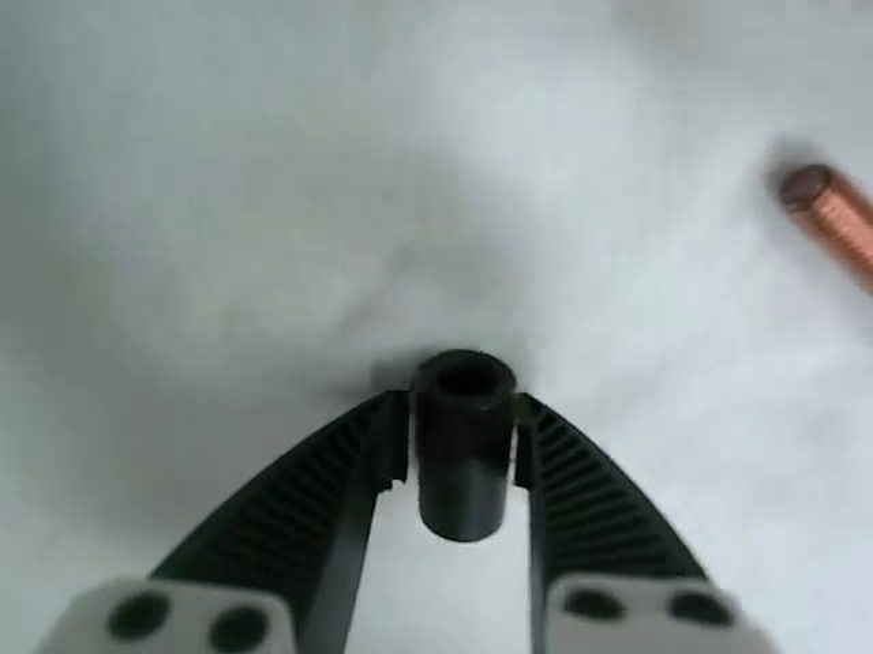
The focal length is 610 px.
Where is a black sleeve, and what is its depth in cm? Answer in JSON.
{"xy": [464, 459], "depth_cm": 11.7}
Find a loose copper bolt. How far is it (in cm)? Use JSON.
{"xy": [832, 213], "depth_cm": 9.8}
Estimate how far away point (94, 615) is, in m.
0.073
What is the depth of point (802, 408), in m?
0.122
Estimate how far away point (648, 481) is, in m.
0.133
